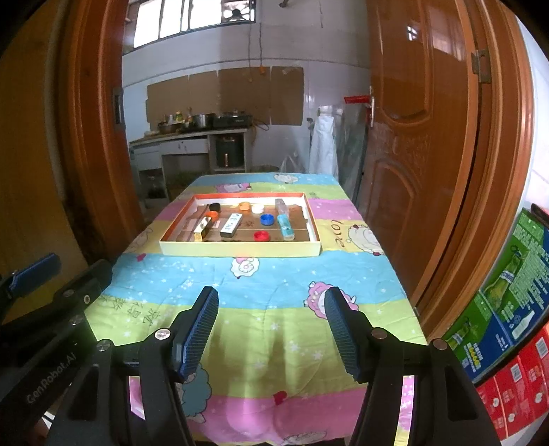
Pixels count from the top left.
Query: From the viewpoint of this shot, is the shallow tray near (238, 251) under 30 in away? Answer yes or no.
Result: Yes.
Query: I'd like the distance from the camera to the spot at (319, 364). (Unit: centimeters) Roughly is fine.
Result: 21
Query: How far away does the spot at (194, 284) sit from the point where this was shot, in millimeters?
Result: 321
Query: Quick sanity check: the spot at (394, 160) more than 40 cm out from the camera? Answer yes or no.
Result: Yes.
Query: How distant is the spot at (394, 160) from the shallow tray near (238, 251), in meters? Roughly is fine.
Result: 0.80
